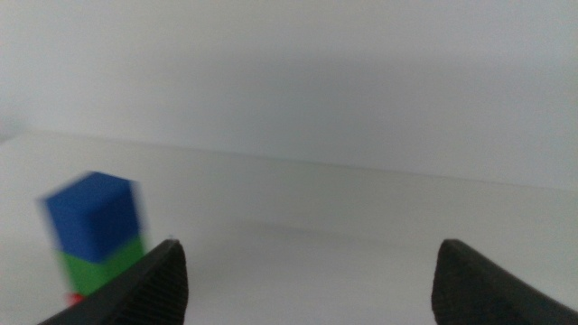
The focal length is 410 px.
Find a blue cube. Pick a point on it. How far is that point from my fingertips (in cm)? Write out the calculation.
Where the fingertips would meet: at (311, 270), depth ≈ 11.9 cm
Blue cube: at (91, 207), depth ≈ 31.6 cm
Forward = object depth − fingertip depth = 31.6 − 11.9 = 19.7 cm
Right of the fingertips ≈ -15.9 cm
Down from the fingertips ≈ 0.3 cm
Straight-line distance = √(forward² + right² + down²) = √(19.7² + (-15.9)² + 0.3²) = 25.3 cm
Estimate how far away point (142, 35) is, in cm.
61.7
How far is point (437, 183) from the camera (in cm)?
57.8
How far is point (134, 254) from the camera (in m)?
0.365
